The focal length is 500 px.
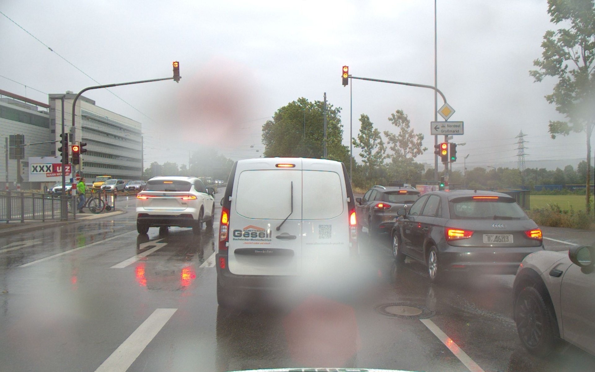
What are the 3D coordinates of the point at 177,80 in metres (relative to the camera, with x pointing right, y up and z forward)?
(-5.67, 4.45, 22.76)

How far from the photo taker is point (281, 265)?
18.8ft

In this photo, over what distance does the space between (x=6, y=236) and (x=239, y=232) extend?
1090 centimetres

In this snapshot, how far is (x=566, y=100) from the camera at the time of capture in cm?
1702

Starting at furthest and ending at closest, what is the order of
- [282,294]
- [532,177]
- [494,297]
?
[532,177] → [494,297] → [282,294]

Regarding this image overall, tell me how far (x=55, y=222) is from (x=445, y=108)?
1706 centimetres

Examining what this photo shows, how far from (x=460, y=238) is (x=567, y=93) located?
1193cm

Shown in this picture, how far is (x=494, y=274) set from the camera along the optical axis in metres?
7.24

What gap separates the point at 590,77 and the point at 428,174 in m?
7.93

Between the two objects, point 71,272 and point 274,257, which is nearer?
point 274,257

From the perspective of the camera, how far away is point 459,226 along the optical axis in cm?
723

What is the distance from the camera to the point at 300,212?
227 inches

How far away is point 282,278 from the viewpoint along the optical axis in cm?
565

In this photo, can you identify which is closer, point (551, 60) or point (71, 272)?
point (551, 60)

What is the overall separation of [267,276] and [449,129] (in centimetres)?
1920

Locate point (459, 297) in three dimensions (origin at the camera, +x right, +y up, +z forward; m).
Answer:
(2.27, -1.58, 7.23)

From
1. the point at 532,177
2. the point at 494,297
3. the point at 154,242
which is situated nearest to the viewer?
the point at 494,297

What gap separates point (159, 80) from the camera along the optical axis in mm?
22780

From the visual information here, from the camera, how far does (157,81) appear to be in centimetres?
2277

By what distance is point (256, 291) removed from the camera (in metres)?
5.63

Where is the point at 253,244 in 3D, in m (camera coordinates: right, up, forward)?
(-0.57, -0.67, 5.73)

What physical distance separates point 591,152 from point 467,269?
12.1 meters

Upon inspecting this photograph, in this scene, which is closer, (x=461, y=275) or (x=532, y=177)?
(x=461, y=275)
